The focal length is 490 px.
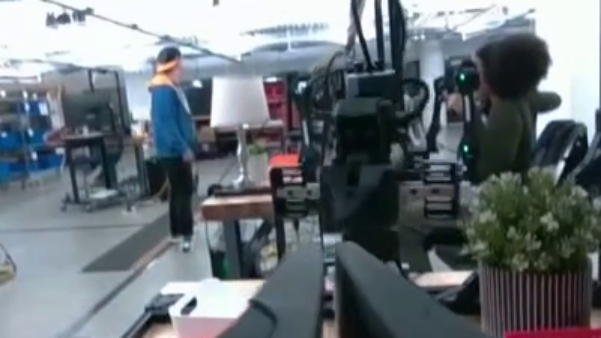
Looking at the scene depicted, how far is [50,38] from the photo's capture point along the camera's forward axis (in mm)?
5355

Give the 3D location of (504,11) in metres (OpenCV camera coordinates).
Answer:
(1.963, -1.521, 4.759)

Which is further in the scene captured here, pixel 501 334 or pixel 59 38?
pixel 59 38

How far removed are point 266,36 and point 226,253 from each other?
3757mm

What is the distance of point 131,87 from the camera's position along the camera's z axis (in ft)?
18.436

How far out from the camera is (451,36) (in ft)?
15.596

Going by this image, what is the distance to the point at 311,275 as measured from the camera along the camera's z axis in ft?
0.280

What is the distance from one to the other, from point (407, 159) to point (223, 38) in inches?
203.23

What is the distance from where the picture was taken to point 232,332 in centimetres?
6.5

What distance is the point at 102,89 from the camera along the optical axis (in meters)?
5.519

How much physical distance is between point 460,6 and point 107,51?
12.461 feet

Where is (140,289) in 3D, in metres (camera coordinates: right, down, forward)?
(-1.147, 0.861, 3.432)

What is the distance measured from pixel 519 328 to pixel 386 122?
1.089ft

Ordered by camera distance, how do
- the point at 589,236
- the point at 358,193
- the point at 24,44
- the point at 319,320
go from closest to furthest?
the point at 319,320 → the point at 358,193 → the point at 589,236 → the point at 24,44

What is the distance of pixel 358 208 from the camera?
48.0 cm

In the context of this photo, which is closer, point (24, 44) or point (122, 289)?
point (122, 289)

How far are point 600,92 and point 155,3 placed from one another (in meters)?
5.231

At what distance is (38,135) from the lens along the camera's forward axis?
5553mm

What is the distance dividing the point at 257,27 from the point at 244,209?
12.355 feet

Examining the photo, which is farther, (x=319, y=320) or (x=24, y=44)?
(x=24, y=44)

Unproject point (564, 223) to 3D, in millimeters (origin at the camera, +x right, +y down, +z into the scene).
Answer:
(309, 64, 574)

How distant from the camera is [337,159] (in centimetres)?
49.0

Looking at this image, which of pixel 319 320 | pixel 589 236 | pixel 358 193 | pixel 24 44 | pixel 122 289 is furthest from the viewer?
pixel 24 44
